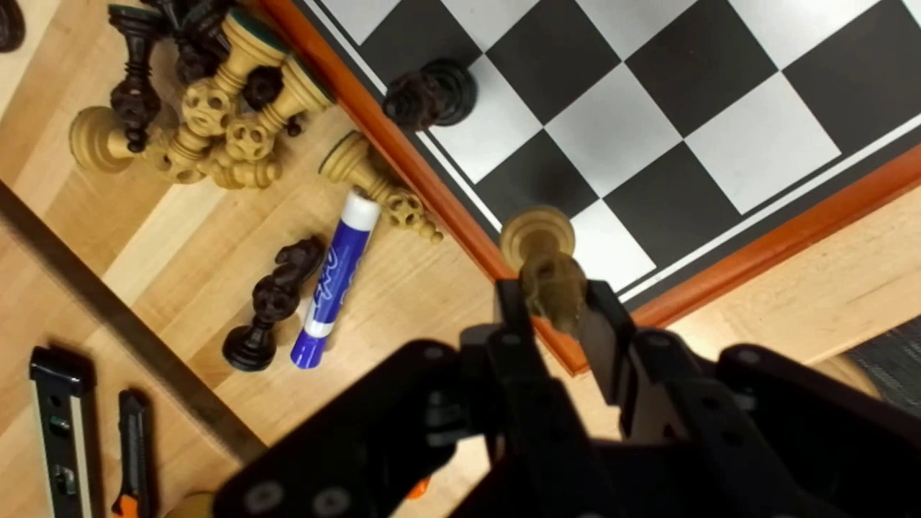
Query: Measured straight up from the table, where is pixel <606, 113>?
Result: around 0.7 inches
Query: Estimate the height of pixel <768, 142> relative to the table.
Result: around 0.7 inches
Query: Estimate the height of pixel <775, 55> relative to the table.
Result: around 0.7 inches
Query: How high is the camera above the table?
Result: around 9.8 inches
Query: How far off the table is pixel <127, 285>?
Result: around 0.0 inches
